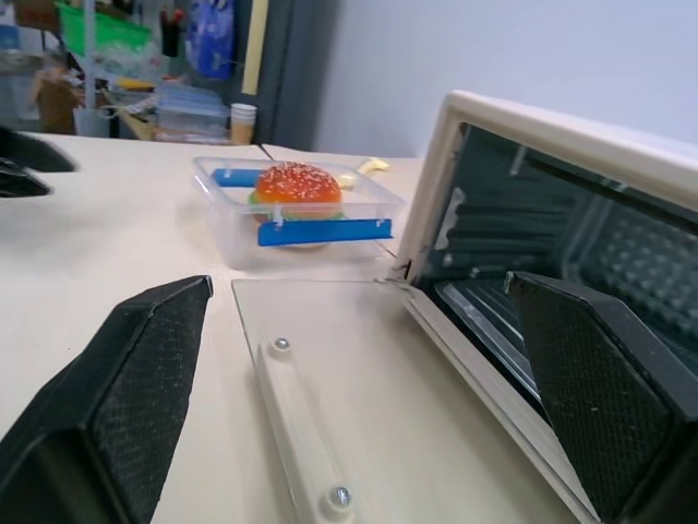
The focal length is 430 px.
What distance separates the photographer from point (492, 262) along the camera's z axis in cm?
38.8

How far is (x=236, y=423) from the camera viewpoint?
0.243 meters

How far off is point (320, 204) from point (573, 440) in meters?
0.339

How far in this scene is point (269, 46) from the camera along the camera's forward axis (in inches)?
41.48

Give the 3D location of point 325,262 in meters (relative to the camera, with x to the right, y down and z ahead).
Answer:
(-0.018, 0.002, 0.444)

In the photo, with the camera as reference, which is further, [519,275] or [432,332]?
[432,332]

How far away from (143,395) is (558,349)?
0.073m

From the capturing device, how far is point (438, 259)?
0.363m

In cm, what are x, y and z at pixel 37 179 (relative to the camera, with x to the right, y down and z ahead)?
(-24.8, -6.5, 34.6)

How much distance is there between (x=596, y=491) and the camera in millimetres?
68

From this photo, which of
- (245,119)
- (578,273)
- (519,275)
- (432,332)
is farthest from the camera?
(245,119)

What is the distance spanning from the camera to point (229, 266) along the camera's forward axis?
1.307ft

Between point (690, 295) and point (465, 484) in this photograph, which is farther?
point (690, 295)

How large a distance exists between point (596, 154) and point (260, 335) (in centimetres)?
24.4

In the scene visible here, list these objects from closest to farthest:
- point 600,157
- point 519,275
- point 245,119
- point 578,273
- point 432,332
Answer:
1. point 519,275
2. point 600,157
3. point 432,332
4. point 578,273
5. point 245,119

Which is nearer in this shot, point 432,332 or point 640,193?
point 640,193

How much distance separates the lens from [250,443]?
0.231 metres

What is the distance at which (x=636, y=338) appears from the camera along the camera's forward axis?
6.5 centimetres

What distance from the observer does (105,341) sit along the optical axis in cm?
6.6

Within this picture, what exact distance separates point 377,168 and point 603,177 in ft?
1.827

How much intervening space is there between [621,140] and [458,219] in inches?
5.86

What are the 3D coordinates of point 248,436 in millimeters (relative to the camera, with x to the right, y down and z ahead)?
(-52, 97, 235)

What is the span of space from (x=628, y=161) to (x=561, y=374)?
0.583 feet
